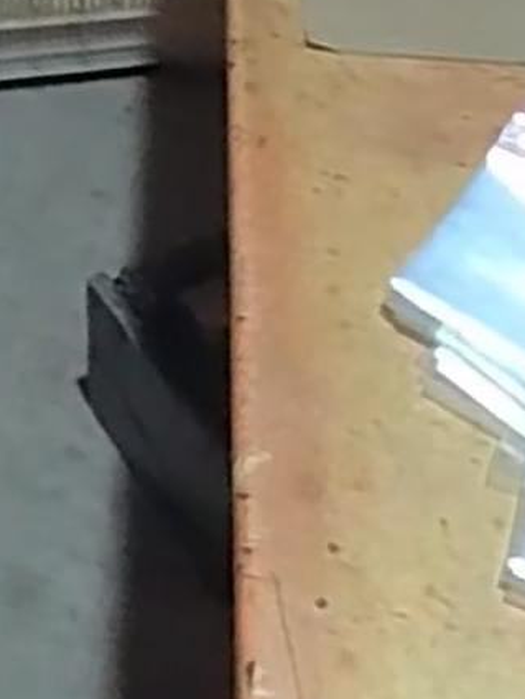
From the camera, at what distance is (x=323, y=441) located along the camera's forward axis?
1.223 feet

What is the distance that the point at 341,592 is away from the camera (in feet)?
1.106

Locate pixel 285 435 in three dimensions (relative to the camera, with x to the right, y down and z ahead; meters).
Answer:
(0.007, 0.025, 0.373)

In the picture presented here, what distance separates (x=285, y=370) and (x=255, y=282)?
0.130 ft

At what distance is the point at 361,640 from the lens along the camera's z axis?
32.8 centimetres

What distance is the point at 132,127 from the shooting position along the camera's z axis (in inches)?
64.83

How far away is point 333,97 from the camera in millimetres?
489

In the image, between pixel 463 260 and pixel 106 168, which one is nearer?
pixel 463 260

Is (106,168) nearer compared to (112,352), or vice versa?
(112,352)

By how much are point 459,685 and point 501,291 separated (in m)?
0.138

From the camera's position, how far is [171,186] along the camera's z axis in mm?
1839

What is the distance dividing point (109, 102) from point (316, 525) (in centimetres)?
135.9

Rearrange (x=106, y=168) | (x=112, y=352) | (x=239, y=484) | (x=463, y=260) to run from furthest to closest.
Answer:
1. (x=106, y=168)
2. (x=112, y=352)
3. (x=463, y=260)
4. (x=239, y=484)

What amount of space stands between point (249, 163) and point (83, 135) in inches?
45.96

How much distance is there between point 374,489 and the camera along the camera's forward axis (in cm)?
36.3

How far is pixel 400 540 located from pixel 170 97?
60.27 inches

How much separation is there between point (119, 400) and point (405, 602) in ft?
2.896

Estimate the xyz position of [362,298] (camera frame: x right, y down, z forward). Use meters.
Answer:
(0.033, -0.017, 0.414)

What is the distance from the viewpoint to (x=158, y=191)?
1.828 metres

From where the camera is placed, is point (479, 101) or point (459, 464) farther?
point (479, 101)

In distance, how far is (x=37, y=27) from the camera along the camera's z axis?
1590mm

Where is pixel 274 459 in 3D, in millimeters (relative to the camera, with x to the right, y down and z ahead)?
(3, 32, 365)

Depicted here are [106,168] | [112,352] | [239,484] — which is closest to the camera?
[239,484]
